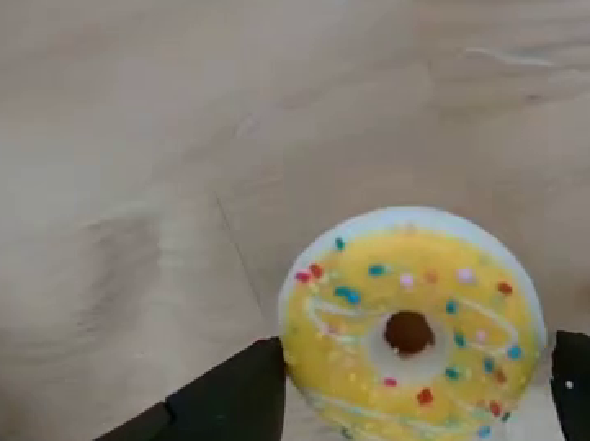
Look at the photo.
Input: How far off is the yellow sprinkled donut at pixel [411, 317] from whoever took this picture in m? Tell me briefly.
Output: 0.106 meters, roughly.
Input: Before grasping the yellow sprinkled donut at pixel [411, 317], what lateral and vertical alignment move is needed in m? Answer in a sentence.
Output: Correction is 0.001 meters to the left and 0.008 meters up.
